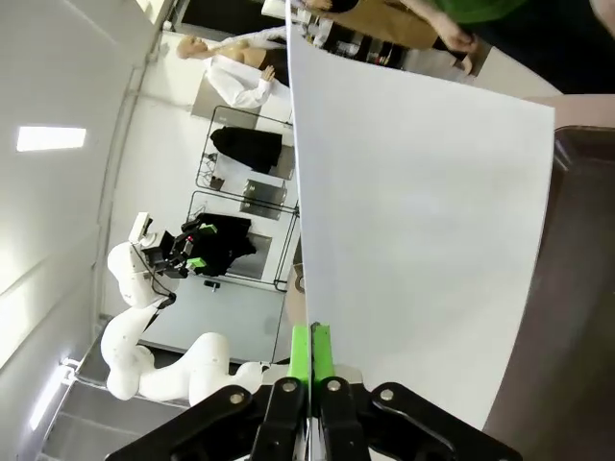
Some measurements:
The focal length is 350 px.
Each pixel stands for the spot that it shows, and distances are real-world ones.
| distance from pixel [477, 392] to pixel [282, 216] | 4.82 meters |
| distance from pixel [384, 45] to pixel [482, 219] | 3.24 meters |
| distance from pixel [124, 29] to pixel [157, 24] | 0.90 meters |
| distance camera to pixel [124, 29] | 2.86 meters |
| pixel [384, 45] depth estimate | 2.81 meters |
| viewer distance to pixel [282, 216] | 4.95 meters |
